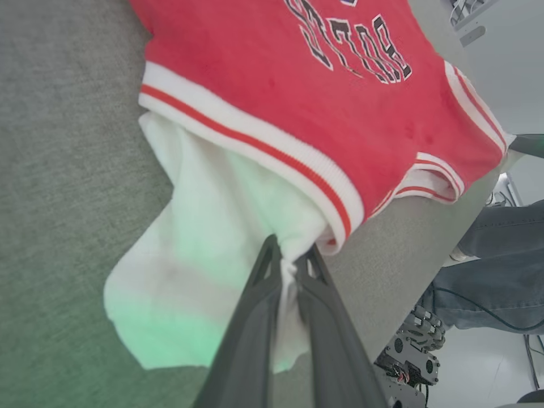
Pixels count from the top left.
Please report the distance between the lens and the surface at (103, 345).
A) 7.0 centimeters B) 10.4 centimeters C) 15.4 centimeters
B)
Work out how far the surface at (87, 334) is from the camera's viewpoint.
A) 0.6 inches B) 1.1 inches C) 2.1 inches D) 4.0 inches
D)
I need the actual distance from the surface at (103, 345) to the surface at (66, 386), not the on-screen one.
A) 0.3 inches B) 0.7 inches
B)
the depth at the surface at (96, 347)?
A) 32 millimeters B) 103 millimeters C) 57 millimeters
B)
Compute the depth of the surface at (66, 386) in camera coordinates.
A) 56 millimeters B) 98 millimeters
B)
